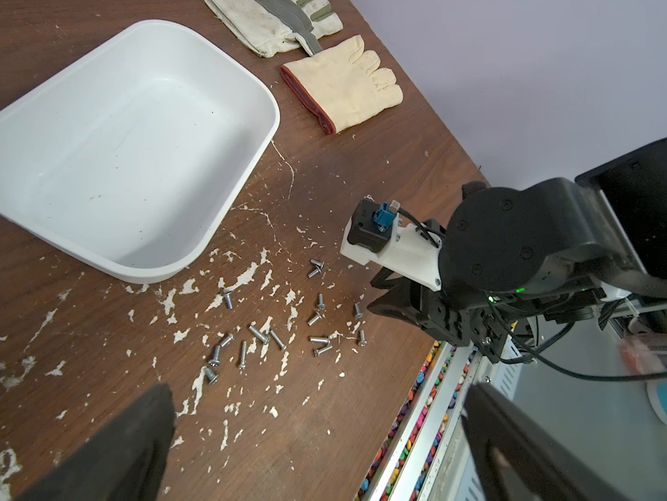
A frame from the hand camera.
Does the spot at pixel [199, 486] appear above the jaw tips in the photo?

no

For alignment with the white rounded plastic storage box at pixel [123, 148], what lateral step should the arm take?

19.2 centimetres left

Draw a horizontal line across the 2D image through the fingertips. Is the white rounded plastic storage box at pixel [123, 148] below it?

no

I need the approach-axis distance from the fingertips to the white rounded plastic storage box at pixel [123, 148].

24.1 centimetres

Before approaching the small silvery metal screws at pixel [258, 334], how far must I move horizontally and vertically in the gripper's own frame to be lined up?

5.6 centimetres left, 13.3 centimetres down

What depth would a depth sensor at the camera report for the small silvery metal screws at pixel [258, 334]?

29.6 centimetres

